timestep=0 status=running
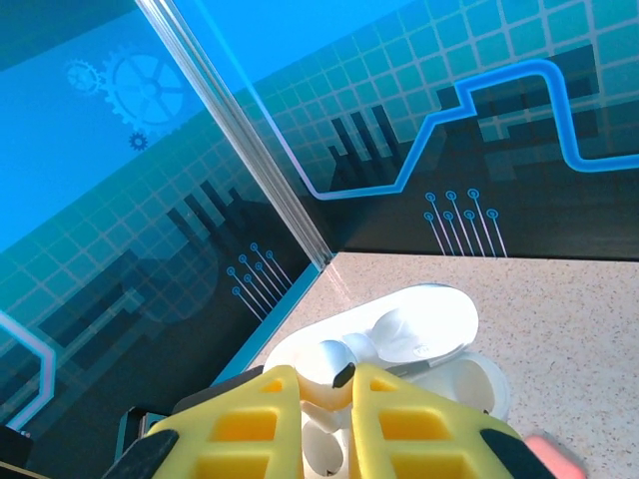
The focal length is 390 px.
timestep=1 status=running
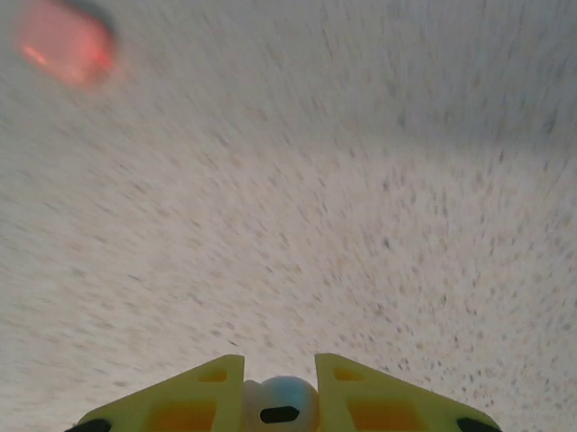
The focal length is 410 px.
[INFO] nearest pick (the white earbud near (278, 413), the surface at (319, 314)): white earbud near (278, 413)
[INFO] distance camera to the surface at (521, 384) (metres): 0.213
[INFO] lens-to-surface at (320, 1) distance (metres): 0.237
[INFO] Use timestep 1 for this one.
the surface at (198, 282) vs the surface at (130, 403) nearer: surface at (130, 403)
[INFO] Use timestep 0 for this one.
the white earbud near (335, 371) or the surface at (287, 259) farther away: surface at (287, 259)
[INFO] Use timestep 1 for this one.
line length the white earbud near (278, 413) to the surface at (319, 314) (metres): 0.149
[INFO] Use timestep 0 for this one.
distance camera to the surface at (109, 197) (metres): 0.644
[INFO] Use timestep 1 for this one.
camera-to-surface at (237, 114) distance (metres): 0.242
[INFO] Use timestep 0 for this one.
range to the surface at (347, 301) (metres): 0.743
